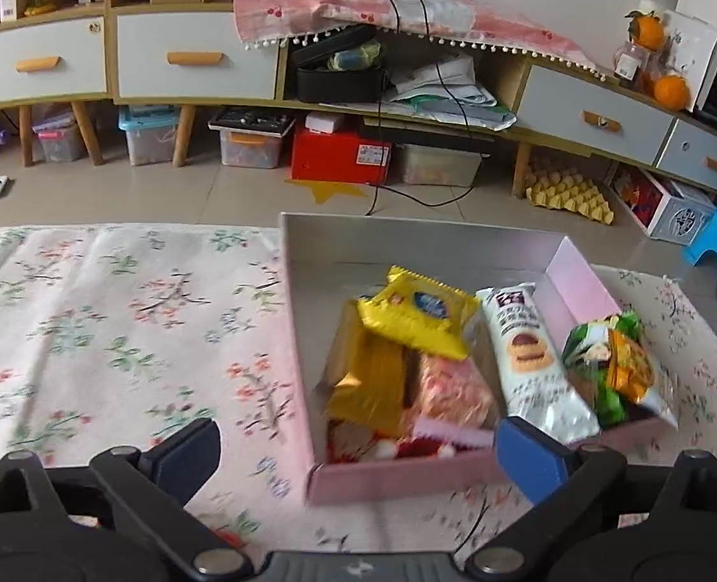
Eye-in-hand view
Prompt: Say the depth of the yellow foil biscuit packet at x=419, y=312.
(A) 163 mm (B) 264 mm
Response: (B) 264 mm

Prompt: For this image, determine the depth of the spot at pixel x=121, y=381.
(A) 377 mm (B) 257 mm
Response: (B) 257 mm

Prompt: What's the depth to the floral tablecloth at x=63, y=326?
(A) 621 mm (B) 274 mm (C) 413 mm
Response: (B) 274 mm

Prompt: Need depth of the shallow pink cardboard box at x=399, y=479 from the camera.
(A) 215 mm (B) 320 mm
Response: (A) 215 mm

Prompt: Depth to the spot at pixel x=707, y=116, please.
(A) 972 mm (B) 570 mm (C) 334 mm
Response: (A) 972 mm

Prompt: what's the real distance the shallow pink cardboard box at x=399, y=479 to the spot at pixel x=391, y=162
(A) 1029 mm (B) 2103 mm (C) 1471 mm (D) 720 mm
Response: (A) 1029 mm

Prompt: How far is the spot at pixel x=391, y=162 from where the picture was taken?
(A) 653 mm (B) 1155 mm
Response: (B) 1155 mm

Prompt: What's the depth of the spot at pixel x=630, y=90 in this frame?
(A) 204 mm (B) 94 mm (C) 445 mm (D) 971 mm
Response: (D) 971 mm

